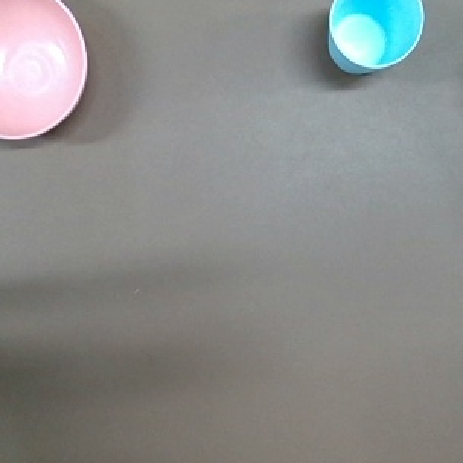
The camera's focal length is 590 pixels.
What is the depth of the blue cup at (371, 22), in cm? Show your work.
Actual size ≈ 8.5 cm
Opposite edges: (329, 22), (424, 22)
Size in the image = 424 − 329 = 95 px
Distance from the camera = focal length × actual size / size in the image = 590 × 8.5 / 95 = 52.8 cm
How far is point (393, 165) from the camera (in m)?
0.570
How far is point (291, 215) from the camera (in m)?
0.576
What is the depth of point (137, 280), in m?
0.585
